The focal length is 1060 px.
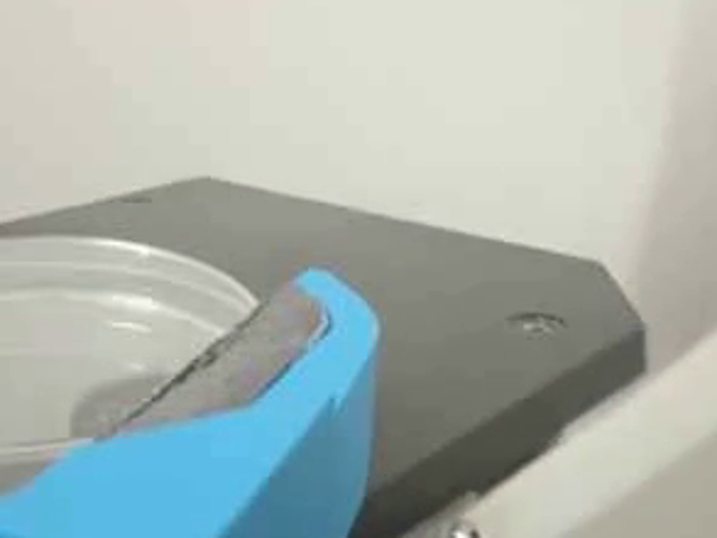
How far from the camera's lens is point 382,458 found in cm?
18.6

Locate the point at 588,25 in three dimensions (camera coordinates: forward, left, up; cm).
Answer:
(39.8, -8.6, 9.2)

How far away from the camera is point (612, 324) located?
24.1 centimetres

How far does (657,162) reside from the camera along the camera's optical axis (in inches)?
15.72

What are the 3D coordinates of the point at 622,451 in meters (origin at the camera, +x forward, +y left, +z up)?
(0.168, -0.041, -0.028)

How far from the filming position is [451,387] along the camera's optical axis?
21.2cm

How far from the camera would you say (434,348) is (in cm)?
23.0

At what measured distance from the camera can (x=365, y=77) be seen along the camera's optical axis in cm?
45.6

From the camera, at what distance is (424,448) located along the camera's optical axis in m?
0.19

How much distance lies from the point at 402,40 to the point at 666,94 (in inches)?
4.41

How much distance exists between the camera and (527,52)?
415 millimetres

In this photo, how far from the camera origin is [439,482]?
0.19 m

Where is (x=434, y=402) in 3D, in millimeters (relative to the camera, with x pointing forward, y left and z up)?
(206, -14, -25)
